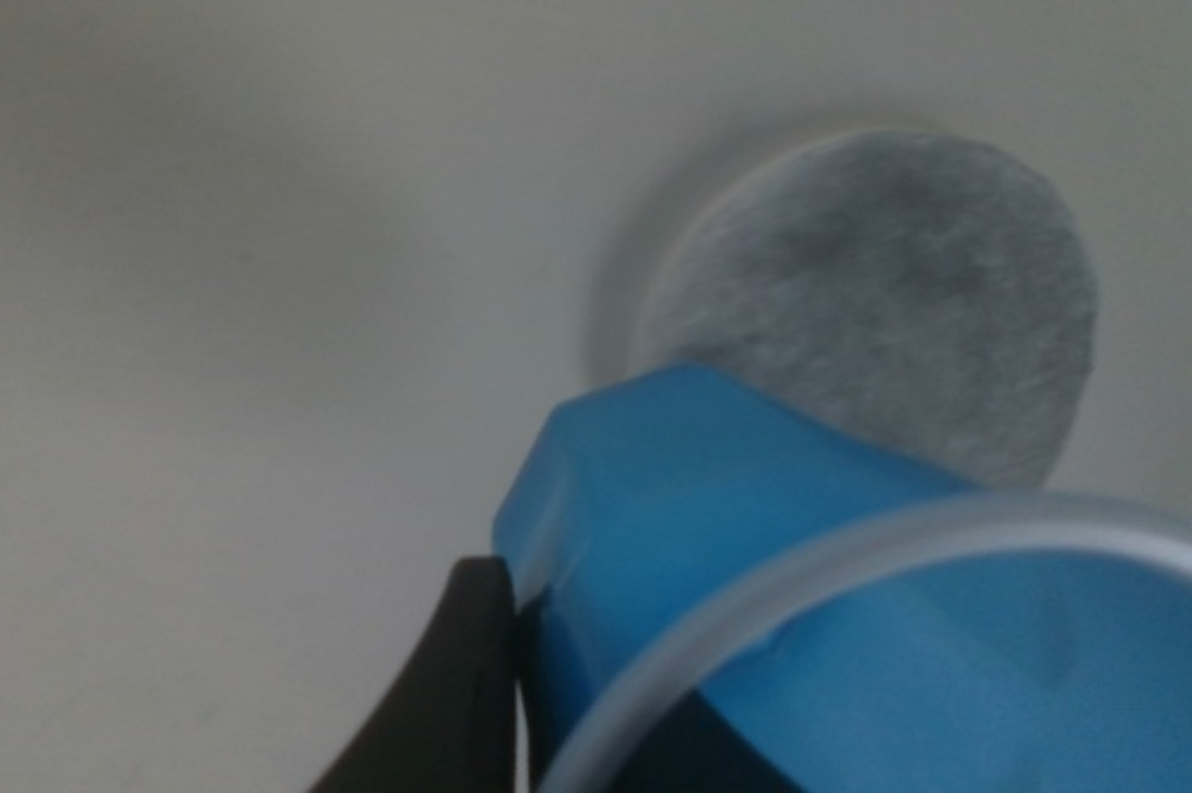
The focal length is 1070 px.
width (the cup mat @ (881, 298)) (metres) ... 0.06
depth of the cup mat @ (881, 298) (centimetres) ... 21
